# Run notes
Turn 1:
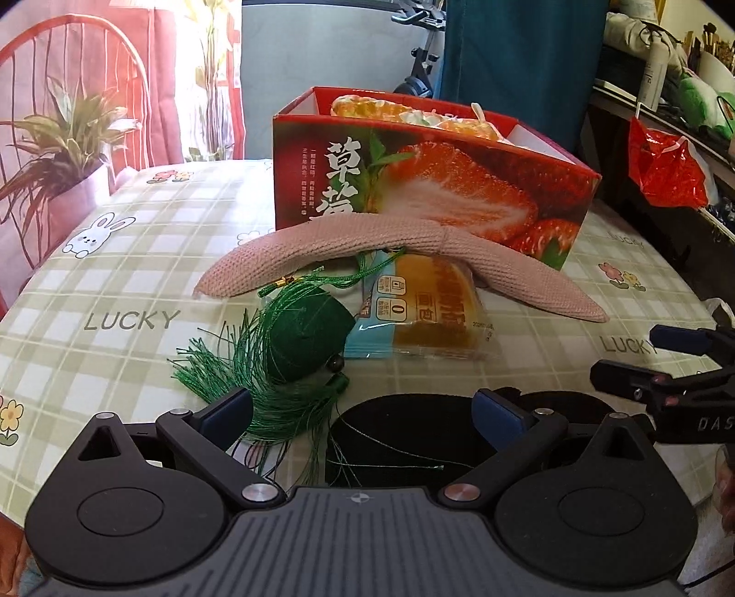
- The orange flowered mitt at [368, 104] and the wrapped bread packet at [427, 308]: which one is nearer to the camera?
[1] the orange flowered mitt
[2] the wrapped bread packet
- 2
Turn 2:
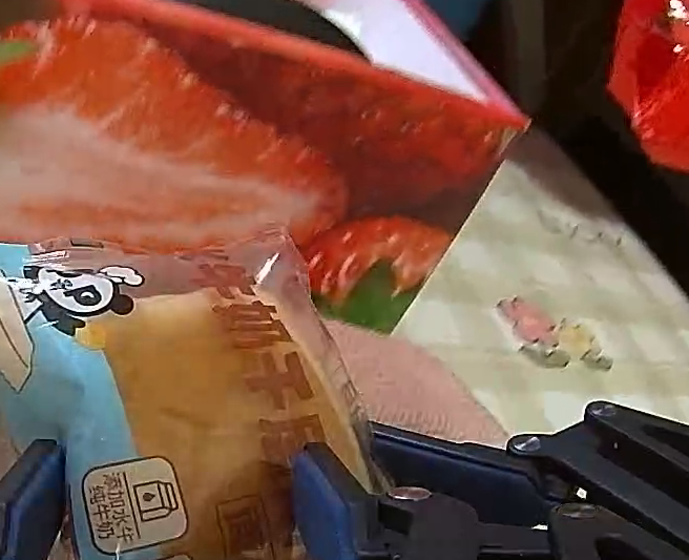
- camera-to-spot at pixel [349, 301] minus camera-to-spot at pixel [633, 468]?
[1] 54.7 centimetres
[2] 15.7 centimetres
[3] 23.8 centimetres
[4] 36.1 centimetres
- 2
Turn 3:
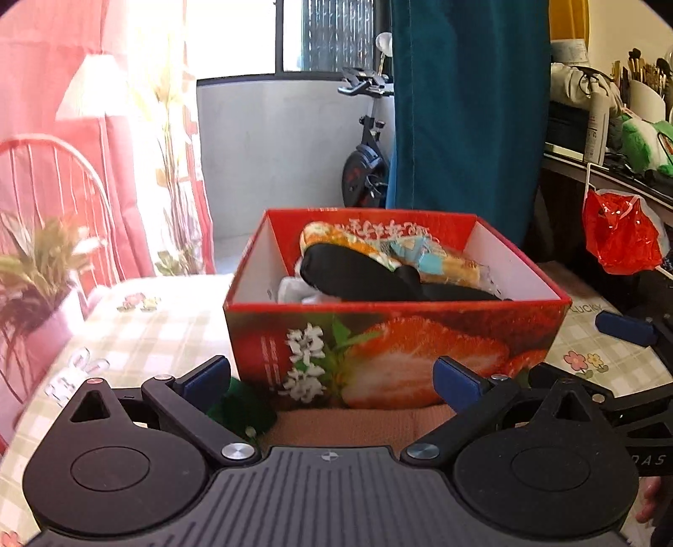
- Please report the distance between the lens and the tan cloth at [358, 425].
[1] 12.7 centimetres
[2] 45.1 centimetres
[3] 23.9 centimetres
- 3
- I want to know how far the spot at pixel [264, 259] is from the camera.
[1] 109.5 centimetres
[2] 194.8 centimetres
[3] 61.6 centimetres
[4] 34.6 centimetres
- 4
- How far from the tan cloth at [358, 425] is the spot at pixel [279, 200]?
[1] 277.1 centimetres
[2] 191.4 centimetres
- 2
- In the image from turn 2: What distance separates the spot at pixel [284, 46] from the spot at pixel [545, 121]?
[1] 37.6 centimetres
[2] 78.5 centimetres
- 2
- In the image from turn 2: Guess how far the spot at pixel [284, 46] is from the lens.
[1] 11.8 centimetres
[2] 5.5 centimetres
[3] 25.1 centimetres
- 3
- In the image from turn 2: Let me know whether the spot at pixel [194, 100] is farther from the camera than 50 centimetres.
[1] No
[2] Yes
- 1
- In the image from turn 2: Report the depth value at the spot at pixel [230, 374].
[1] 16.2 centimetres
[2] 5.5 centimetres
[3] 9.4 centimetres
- 1
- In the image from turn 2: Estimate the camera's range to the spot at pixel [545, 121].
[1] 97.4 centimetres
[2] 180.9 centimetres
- 1
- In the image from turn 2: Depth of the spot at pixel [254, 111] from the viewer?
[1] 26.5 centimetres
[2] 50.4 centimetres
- 1
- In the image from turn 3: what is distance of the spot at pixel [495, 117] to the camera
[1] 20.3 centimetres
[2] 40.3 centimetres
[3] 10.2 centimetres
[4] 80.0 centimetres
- 2
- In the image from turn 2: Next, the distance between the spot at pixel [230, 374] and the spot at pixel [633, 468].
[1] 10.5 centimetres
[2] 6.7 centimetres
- 1
